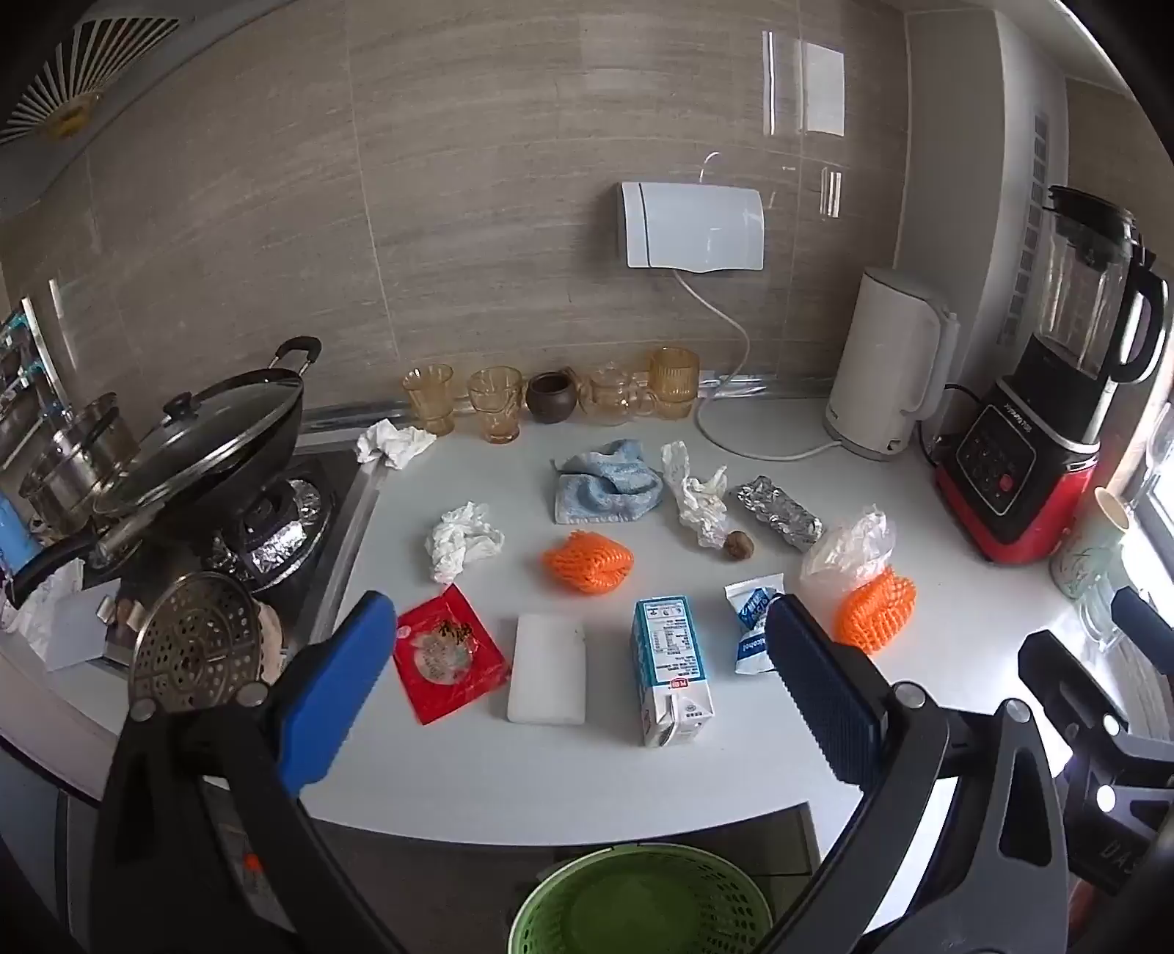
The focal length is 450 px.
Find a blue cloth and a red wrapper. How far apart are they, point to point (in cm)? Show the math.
Blue cloth: pixel (609, 485), depth ≈ 50.1 cm
Red wrapper: pixel (446, 657), depth ≈ 37.1 cm
Offset in the image plane ≈ 21.5 cm
Depth offset = 50.1 - 37.1 = 13.0 cm
Total distance = sqrt(offset in the image plane^2 + depth offset^2) = sqrt(21.5^2 + 13.0^2) = 25.1 cm
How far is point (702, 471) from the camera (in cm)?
55.3
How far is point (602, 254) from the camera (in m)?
0.547
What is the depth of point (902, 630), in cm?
35.1
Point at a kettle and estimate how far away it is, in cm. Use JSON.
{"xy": [902, 336], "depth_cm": 43.7}
